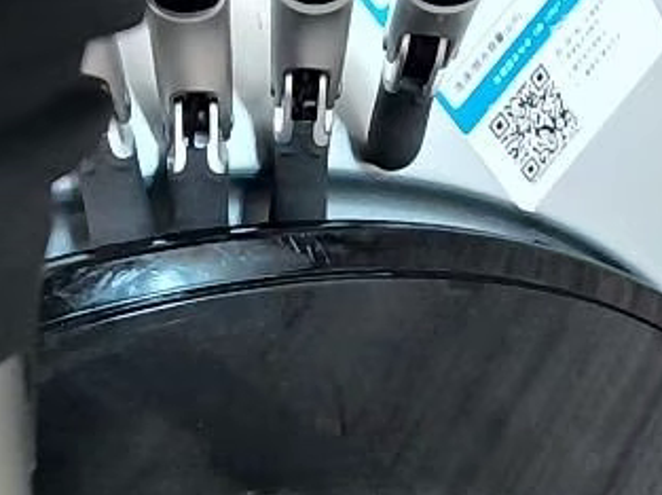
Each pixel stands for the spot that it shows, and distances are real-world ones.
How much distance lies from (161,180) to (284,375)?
5.2cm

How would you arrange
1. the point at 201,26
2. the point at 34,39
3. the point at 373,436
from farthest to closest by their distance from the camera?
1. the point at 373,436
2. the point at 201,26
3. the point at 34,39

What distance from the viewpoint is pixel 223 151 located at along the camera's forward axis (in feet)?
0.457

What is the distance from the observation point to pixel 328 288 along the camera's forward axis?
0.150 meters

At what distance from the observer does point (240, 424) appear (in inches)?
5.95

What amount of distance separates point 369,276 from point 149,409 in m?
0.058

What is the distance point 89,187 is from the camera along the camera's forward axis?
12.6cm

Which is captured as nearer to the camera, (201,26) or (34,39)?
(34,39)

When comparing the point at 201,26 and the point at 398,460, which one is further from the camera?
the point at 398,460

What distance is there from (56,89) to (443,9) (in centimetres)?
8.6

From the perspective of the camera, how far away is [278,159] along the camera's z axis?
0.143 metres

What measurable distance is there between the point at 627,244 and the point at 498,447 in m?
0.076

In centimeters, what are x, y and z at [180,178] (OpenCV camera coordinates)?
(-3.1, -1.4, 13.6)

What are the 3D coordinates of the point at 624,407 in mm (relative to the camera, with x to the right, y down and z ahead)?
(85, 47, 202)

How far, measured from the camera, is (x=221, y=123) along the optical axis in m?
0.137

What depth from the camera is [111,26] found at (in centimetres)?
6.5

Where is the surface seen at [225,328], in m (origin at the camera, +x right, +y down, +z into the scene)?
(-0.023, 0.018, 0.142)

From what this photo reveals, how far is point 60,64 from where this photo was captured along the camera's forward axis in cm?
6.0

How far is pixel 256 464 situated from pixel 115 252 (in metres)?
0.063

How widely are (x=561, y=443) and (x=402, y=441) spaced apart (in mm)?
52

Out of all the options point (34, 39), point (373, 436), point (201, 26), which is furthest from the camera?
point (373, 436)

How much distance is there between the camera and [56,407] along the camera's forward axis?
13.2 cm

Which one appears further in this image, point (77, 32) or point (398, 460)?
point (398, 460)
